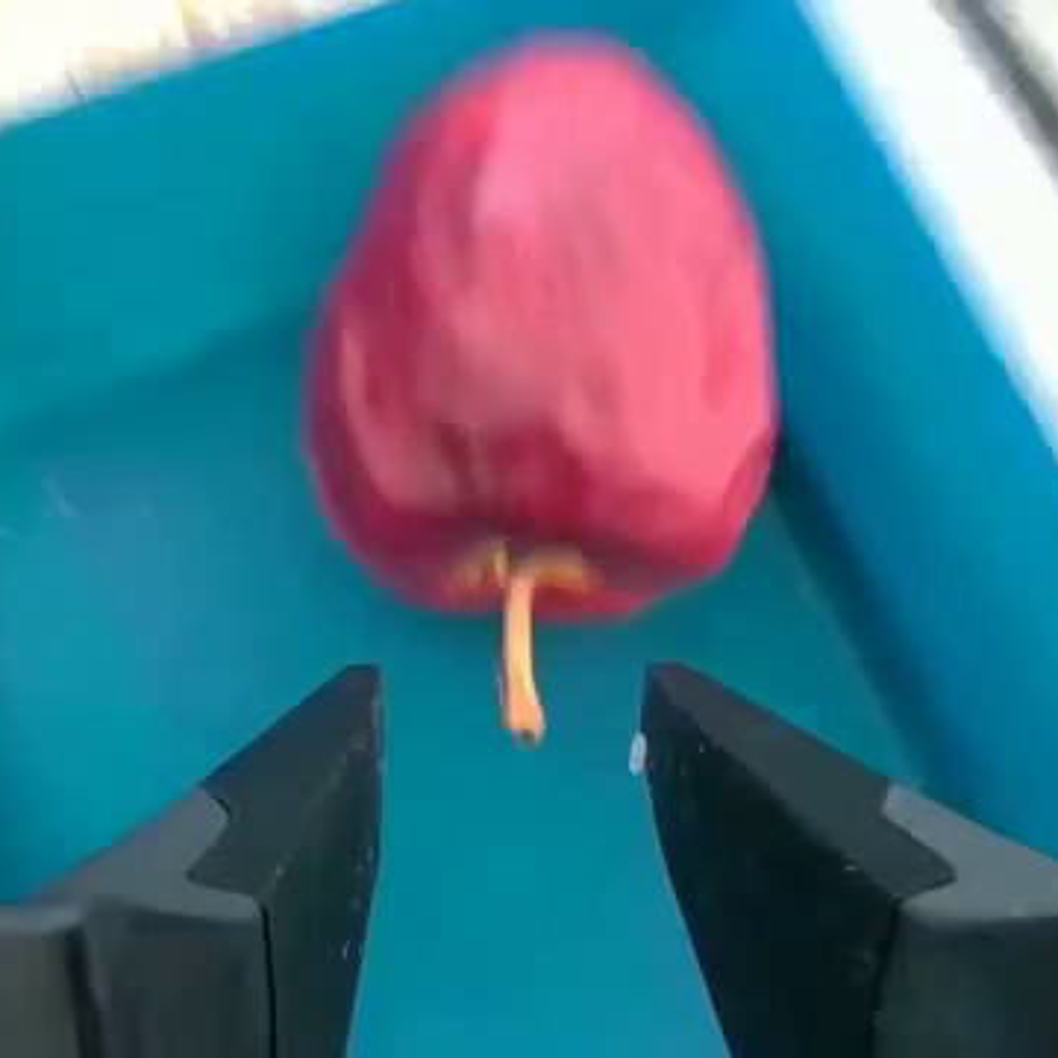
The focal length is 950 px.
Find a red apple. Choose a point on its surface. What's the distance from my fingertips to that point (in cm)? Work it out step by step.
Where the fingertips would meet: at (522, 699), depth ≈ 10.9 cm
Red apple: at (548, 324), depth ≈ 13.3 cm
Ahead = object depth − fingertip depth = 13.3 − 10.9 = 2.4 cm
Right of the fingertips ≈ 0.6 cm
Down from the fingertips ≈ -4.8 cm
Distance = √(ahead² + right² + down²) = √(2.4² + 0.6² + (-4.8)²) = 5.4 cm
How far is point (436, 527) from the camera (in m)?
0.136
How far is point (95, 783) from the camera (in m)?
0.176
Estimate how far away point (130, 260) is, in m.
0.155
